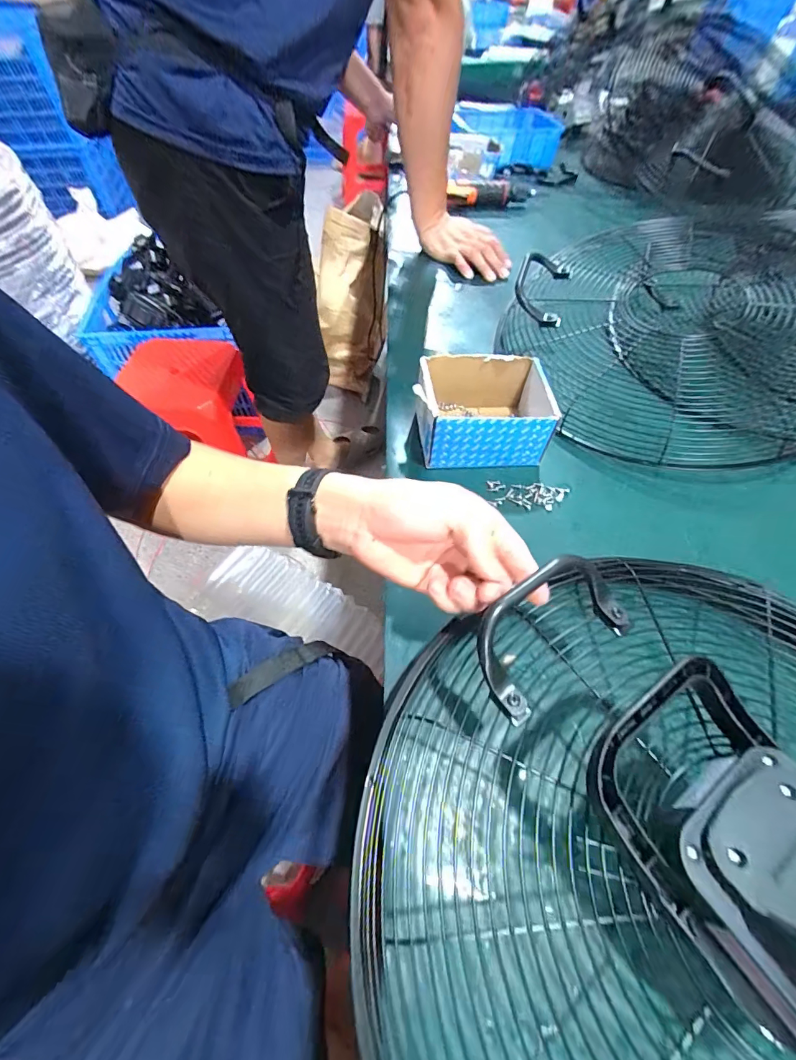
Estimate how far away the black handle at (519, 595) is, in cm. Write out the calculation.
Edges: (485, 682), (603, 578)
True size ≈ 10.6 cm
Size in the image = sqrt((603 - 485)^2 + (682 - 578)^2) = 157 px
Focal length ≈ 420 px
Depth = focal length * true size / size in the image = 420 * 10.6 / 157 = 28.4 cm
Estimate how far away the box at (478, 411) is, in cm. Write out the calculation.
Edges: (415, 411), (560, 411)
True size ≈ 16.3 cm
Size in the image = 560 - 415 = 145 px
Depth = focal length * true size / size in the image = 420 * 16.3 / 145 = 47.2 cm
